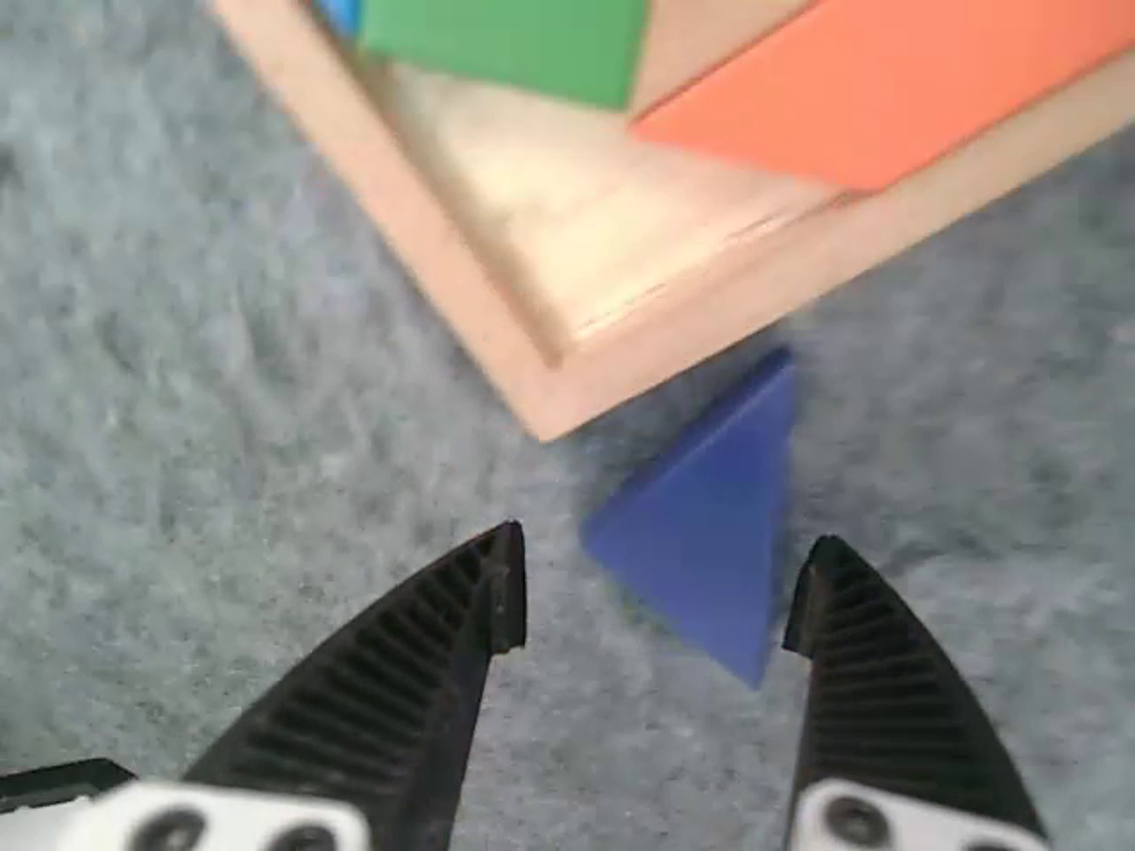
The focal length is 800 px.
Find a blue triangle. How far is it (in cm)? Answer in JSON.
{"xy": [687, 532], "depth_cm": 14.4}
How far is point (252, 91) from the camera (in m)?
0.12
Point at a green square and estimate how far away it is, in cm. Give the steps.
Pixel: (570, 48)
Edge pixels: (387, 54), (637, 54)
Span in the image = 637 - 387 = 250 px
True span: about 3.4 cm
Depth = focal length * true span / span in the image = 800 * 3.4 / 250 = 10.9 cm
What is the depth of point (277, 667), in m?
0.17
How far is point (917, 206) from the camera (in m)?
0.12
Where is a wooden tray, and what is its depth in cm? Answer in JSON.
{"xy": [589, 257], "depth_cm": 12.7}
